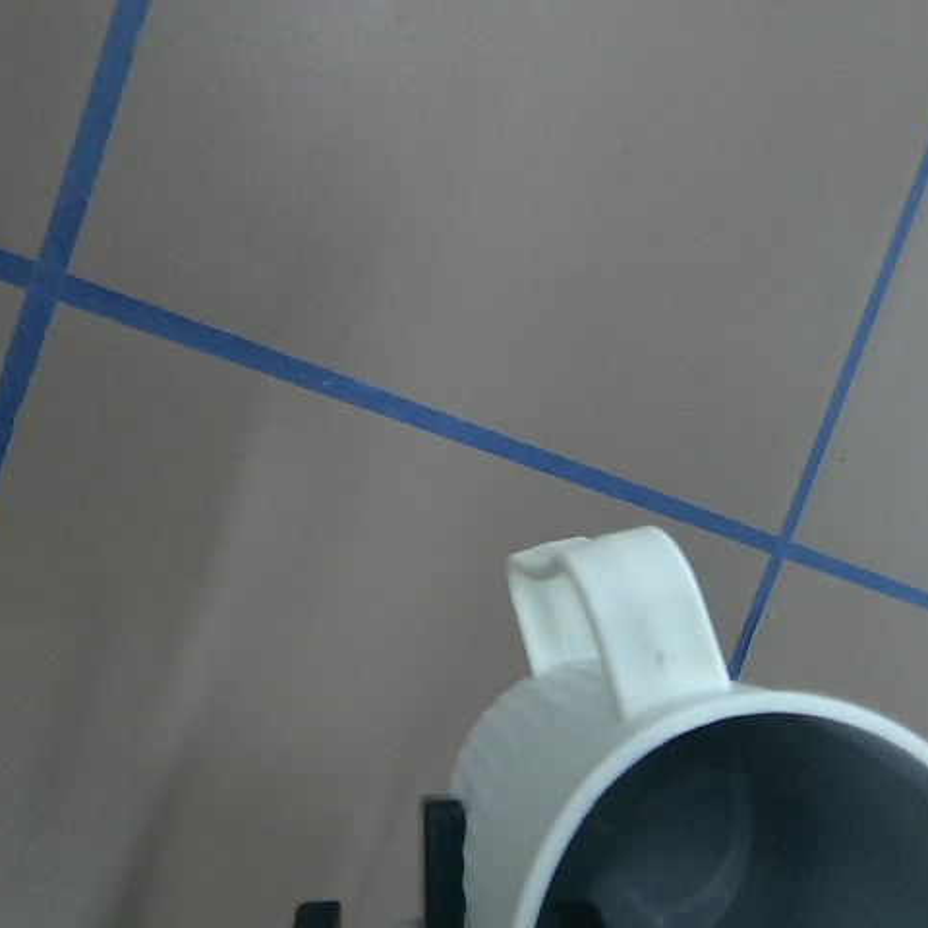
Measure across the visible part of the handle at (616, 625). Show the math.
Actual size ~ 2.9 cm
Edge pixels: (592, 540), (640, 710)
Apparent size = sqrt((640 - 592)**2 + (710 - 540)**2) = 177 px
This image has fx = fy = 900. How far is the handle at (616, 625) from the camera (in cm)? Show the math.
Depth = focal length * actual size / apparent size = 900 * 2.9 / 177 = 14.7 cm
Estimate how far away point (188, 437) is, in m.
0.33
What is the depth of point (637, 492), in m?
0.43
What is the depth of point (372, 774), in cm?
39.8
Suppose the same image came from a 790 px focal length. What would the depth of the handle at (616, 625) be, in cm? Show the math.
Depth = focal length * actual size / apparent size = 790 * 2.9 / 177 = 12.9 cm
